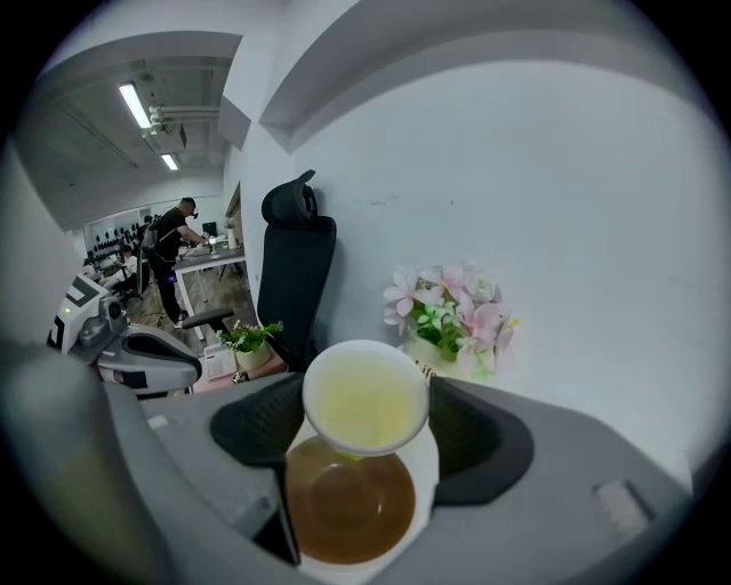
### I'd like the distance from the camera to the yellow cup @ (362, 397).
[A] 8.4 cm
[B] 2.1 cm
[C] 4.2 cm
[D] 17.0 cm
A

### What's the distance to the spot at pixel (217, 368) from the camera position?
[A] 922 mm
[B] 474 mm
B

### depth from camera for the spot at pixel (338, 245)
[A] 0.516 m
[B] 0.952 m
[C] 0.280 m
A

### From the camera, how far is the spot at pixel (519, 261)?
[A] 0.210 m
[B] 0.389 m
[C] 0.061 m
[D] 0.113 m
A

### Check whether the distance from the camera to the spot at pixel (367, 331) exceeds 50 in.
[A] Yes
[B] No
B

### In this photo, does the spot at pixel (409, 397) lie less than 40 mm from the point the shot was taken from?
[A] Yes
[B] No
B

